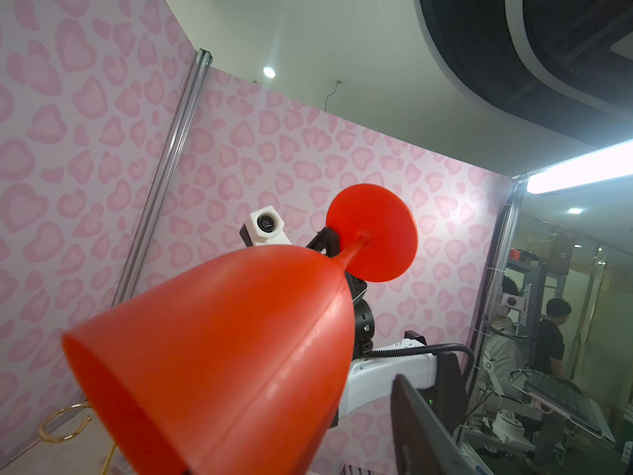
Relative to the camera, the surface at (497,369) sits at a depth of 755 millimetres.
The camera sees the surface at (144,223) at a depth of 753 millimetres.
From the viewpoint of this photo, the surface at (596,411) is 674 millimetres away.
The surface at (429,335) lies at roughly 808 millimetres from the camera.
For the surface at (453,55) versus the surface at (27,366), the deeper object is the surface at (453,55).
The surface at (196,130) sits 792 millimetres from the camera.
